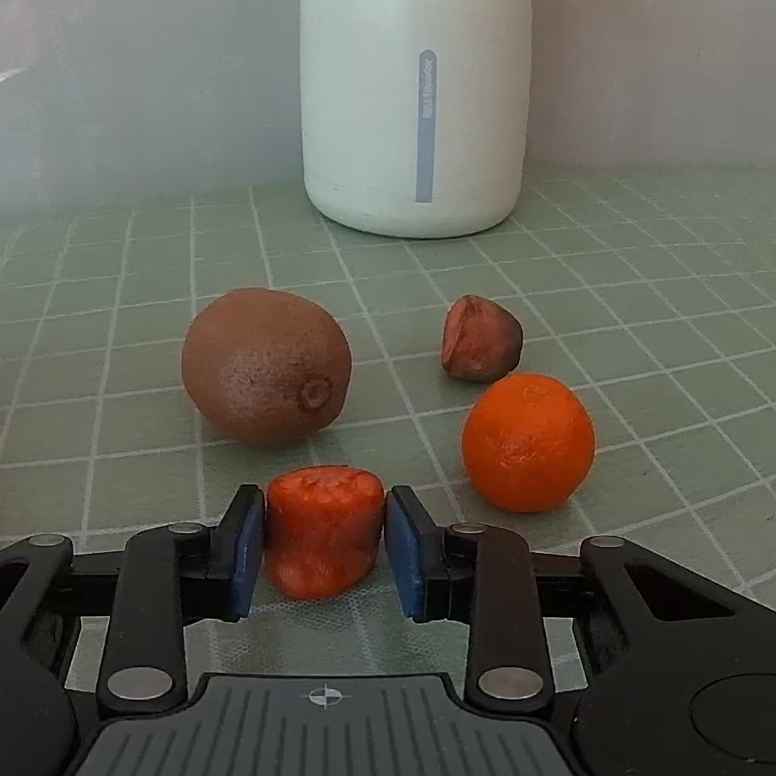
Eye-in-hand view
### If you slide a sheet of paper down over the printed photo from its top edge, which of the small dark brown nut-like fruit located at column 481, row 349 or the red-orange fruit chunk gets hidden first?
The small dark brown nut-like fruit

### With y measured upward from the image's bottom edge, which of the cream thermos jug or the brown kiwi comes first when sorting by y descending?
The cream thermos jug

### Along the camera's left-right direction, which way would the whole mandarin located at column 527, row 442 have to move to get farther from the red-orange fruit chunk: left or right?
Right

### If sunlight bounced off a mirror at the brown kiwi and landed on the whole mandarin located at column 527, row 442, which way in the frame would the reflected light travel, right or left?
Right

### Scanning upward from the bottom edge of the image, which of the cream thermos jug or the red-orange fruit chunk do you hit first?
The red-orange fruit chunk

### If you cut the picture in two and binned the half with the brown kiwi, which half, right or left, did you bin?
Left

